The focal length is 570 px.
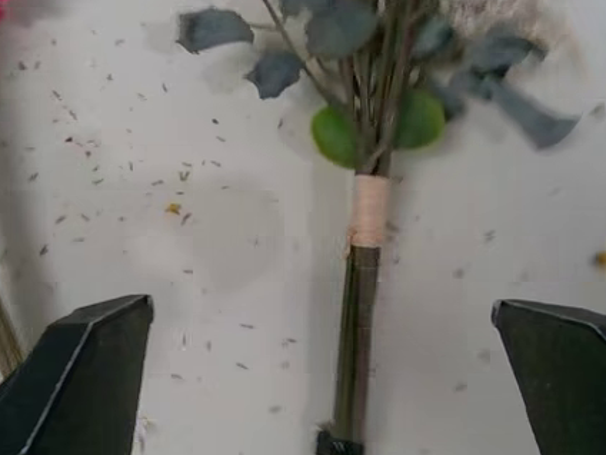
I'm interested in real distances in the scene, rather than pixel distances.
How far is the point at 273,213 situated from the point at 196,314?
4.2cm

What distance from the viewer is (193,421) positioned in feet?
0.57

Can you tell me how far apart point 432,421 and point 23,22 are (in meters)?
0.20

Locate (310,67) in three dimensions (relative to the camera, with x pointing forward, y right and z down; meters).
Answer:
(0.204, 0.003, -0.056)

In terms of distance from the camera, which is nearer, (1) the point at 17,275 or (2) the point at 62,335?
(2) the point at 62,335

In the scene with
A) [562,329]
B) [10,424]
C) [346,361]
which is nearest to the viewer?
[10,424]

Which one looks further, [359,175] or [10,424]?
[359,175]

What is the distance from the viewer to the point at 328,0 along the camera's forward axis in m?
0.18

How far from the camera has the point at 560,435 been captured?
84 mm

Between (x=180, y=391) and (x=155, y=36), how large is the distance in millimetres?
127

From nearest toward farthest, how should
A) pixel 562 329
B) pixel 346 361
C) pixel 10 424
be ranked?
pixel 10 424, pixel 562 329, pixel 346 361

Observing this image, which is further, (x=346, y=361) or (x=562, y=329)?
(x=346, y=361)

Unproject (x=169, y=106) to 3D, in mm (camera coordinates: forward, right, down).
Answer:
(200, -47, -43)

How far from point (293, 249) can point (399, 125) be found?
5.3 centimetres

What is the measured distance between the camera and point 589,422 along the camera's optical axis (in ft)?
0.26

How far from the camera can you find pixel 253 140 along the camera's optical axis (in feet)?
0.65

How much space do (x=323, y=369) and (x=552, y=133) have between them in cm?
11.3

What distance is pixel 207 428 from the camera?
173 mm

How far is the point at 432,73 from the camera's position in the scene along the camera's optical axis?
19.8cm

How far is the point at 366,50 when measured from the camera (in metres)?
0.18

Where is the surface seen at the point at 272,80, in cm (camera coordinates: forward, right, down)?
(19.3, -1.0, -4.9)

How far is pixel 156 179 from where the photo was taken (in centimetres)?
19.3

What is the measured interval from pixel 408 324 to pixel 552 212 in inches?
2.47
